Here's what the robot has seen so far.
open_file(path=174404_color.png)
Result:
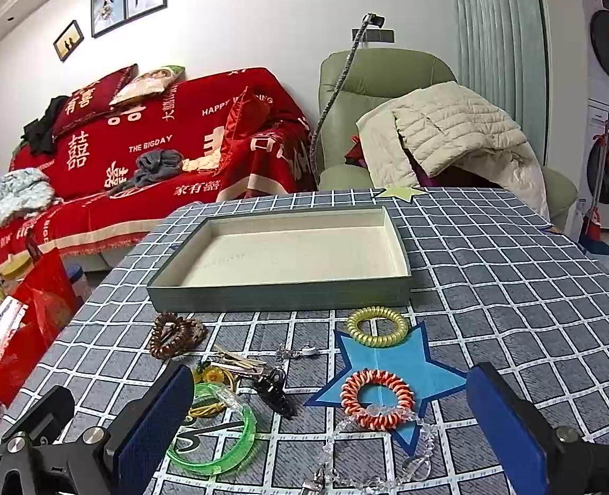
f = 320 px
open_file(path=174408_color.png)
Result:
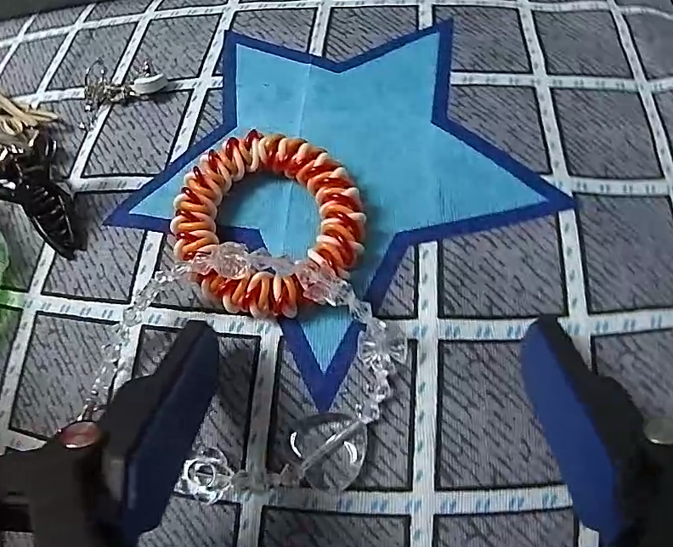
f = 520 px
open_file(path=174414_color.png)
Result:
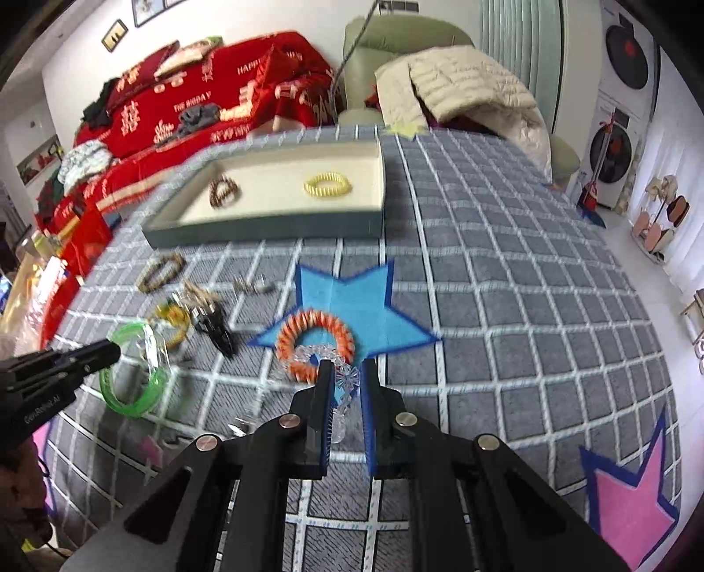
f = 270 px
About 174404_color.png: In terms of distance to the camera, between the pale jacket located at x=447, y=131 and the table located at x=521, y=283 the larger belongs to the pale jacket.
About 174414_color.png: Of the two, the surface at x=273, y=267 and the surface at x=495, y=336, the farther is the surface at x=273, y=267.
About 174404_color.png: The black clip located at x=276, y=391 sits 22 cm from the camera.
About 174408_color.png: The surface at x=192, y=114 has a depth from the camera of 17 cm.
